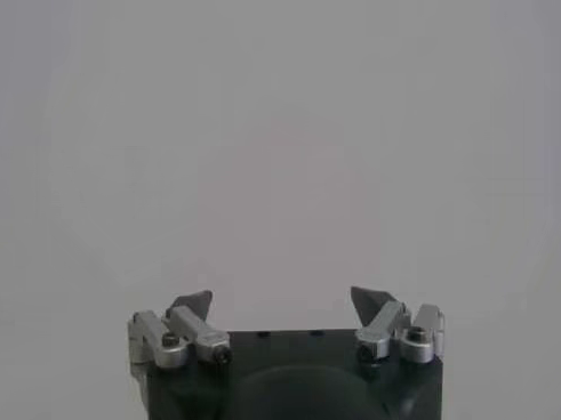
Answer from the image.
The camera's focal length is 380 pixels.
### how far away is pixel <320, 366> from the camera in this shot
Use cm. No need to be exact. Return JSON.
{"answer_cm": 14}

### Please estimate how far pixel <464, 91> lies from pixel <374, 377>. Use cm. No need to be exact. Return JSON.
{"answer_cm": 32}

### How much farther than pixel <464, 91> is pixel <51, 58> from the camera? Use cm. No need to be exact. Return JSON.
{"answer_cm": 14}

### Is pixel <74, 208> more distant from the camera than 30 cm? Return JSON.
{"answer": true}

